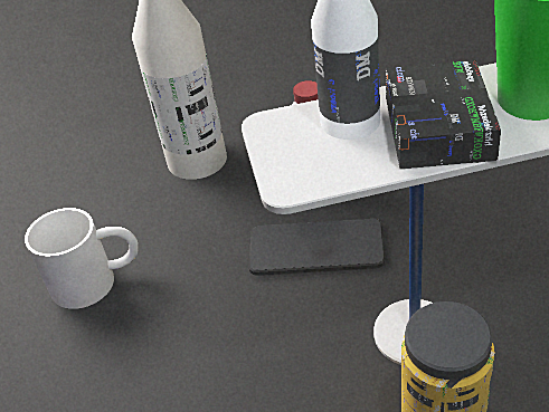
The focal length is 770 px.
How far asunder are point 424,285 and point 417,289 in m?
0.102

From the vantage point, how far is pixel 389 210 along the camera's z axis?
0.892m

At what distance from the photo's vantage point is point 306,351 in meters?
0.762

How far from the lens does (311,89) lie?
33.33 inches

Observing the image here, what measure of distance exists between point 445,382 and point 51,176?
617 millimetres

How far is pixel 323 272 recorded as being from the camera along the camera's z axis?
2.736 feet

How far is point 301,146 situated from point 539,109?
179mm

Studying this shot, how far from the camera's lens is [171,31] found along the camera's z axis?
841 mm

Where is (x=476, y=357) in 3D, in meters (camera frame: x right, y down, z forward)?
(0.152, 0.115, 0.574)

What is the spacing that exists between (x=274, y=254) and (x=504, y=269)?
0.249 m

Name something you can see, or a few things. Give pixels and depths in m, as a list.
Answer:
- box (441, 115): 0.540 m
- mug (79, 265): 0.802 m
- cup (542, 28): 0.508 m
- bottle (174, 67): 0.862 m

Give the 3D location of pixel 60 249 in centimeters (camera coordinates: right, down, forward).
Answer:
(-23.2, 4.8, 86.3)

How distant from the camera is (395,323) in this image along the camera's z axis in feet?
2.505

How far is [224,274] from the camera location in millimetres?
850

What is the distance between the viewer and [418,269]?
68.7 cm
